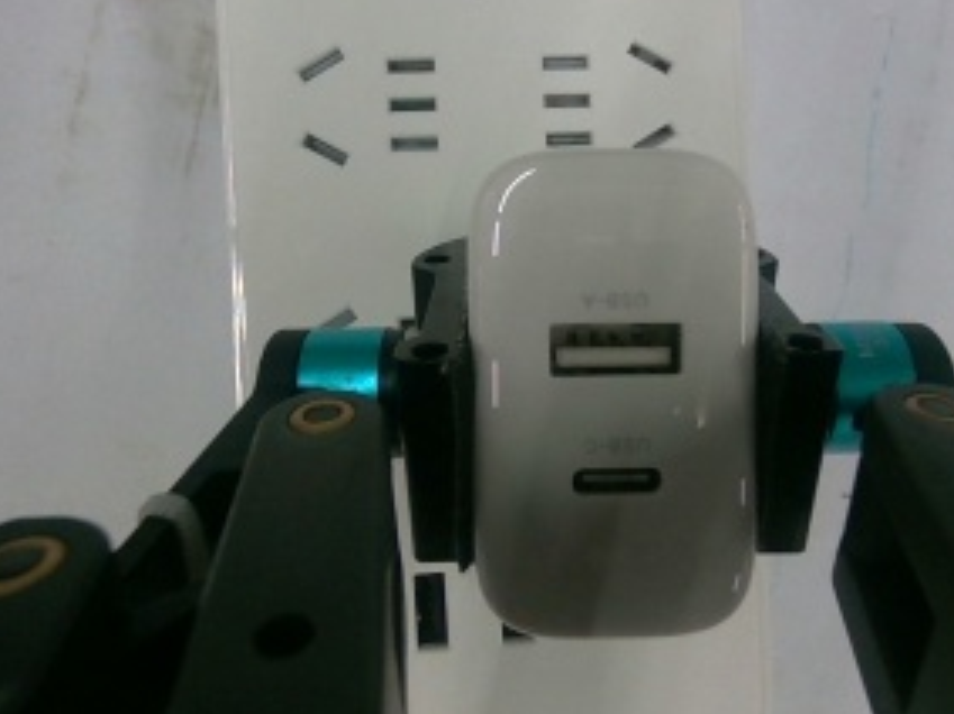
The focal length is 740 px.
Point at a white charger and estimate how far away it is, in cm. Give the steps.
Location: (611, 392)
Endpoints: (613, 149), (613, 634)
Apparent size = 634 - 149 = 485 px
Real size ≈ 6.0 cm
Depth = focal length × real size / apparent size = 740 × 6.0 / 485 = 9.2 cm
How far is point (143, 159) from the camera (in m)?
0.144
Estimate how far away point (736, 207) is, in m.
0.088
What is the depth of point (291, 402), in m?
0.080
